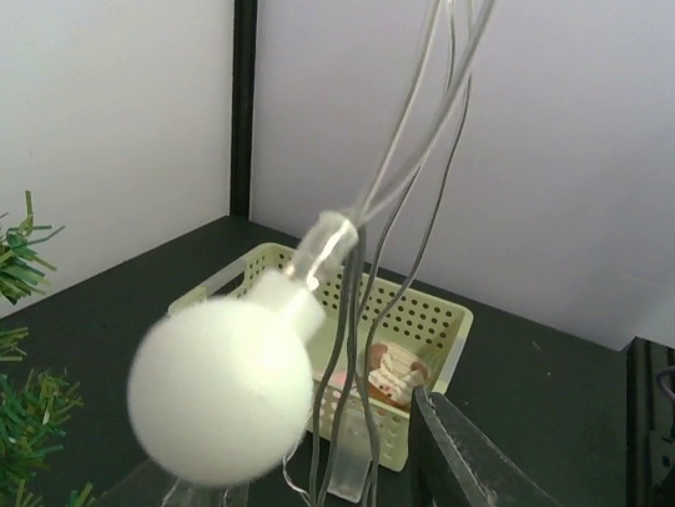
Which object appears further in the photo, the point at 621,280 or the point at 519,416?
the point at 621,280

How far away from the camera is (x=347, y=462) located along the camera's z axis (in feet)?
1.48

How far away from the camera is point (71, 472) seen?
1.416 ft

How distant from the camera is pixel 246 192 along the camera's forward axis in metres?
0.98

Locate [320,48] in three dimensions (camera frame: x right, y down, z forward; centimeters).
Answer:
(-2.9, -34.0, 80.5)

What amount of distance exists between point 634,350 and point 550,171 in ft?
0.92

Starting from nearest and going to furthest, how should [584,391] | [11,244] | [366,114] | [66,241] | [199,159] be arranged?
[11,244] < [584,391] < [66,241] < [366,114] < [199,159]

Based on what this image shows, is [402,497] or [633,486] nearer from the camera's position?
[402,497]

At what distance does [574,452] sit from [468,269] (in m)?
0.35

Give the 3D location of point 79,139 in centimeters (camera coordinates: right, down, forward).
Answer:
(-34.9, -15.4, 64.8)

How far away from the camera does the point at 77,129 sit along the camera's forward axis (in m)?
0.64

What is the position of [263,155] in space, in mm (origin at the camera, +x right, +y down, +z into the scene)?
(-142, -189, 941)

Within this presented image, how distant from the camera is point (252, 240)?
878 mm

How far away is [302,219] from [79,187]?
404 mm

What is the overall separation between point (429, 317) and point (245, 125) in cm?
52.4

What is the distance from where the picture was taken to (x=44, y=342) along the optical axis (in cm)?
57.5

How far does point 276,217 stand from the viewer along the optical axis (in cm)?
98.2

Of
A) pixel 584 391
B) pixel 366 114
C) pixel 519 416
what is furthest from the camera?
pixel 366 114

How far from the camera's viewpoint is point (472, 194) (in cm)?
77.2

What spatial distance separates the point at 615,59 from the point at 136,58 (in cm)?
64.5

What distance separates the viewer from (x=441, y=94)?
73.8 centimetres

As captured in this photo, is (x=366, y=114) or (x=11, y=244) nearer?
(x=11, y=244)

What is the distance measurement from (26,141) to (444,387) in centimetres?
56.4
